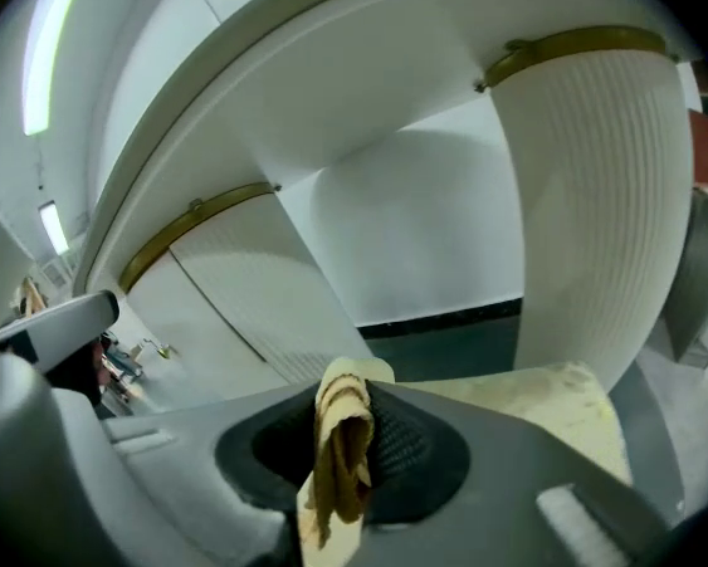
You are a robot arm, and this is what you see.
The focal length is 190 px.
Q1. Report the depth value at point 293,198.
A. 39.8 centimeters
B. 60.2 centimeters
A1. B. 60.2 centimeters

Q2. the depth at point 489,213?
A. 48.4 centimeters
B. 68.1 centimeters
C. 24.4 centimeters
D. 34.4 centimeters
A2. A. 48.4 centimeters

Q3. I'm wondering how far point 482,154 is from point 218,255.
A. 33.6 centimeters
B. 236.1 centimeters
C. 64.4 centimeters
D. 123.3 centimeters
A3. C. 64.4 centimeters

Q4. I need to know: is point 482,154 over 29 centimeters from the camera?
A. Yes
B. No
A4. A. Yes

